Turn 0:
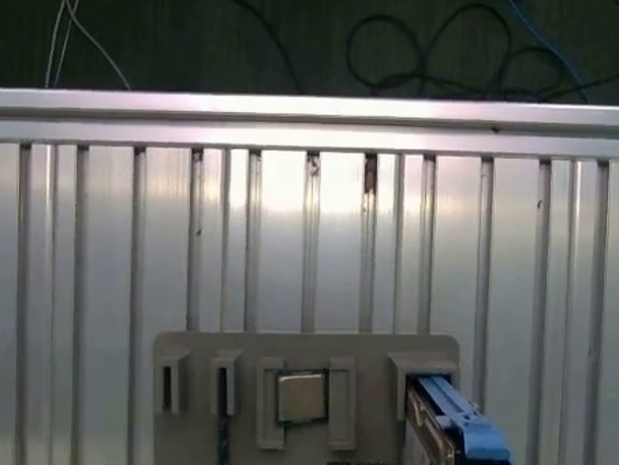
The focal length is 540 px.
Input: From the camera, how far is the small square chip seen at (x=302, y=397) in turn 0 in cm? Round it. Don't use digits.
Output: thirty-five centimetres
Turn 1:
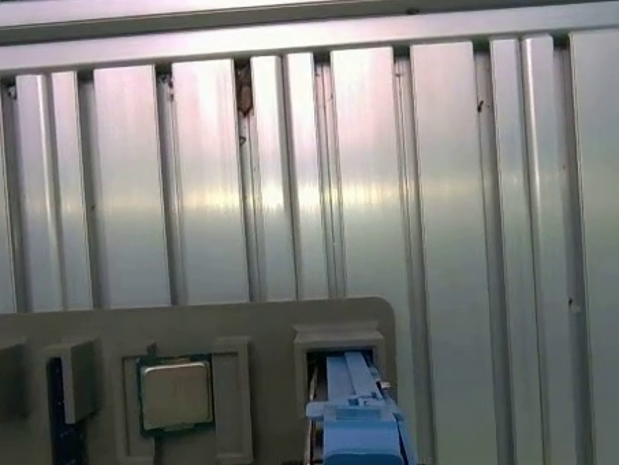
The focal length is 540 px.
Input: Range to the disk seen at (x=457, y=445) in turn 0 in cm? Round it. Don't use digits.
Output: twenty-two centimetres
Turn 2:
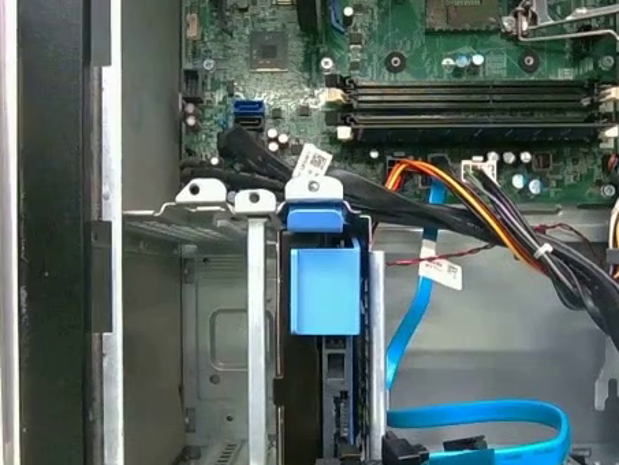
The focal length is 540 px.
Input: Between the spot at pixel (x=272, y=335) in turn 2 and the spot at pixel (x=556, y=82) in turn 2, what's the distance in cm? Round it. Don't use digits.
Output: twenty-three centimetres
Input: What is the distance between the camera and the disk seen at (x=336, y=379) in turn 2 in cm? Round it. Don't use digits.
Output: seventeen centimetres
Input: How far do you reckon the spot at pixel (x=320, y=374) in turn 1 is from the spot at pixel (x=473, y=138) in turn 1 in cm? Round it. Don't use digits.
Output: fourteen centimetres
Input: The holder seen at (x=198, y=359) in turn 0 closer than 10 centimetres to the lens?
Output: no
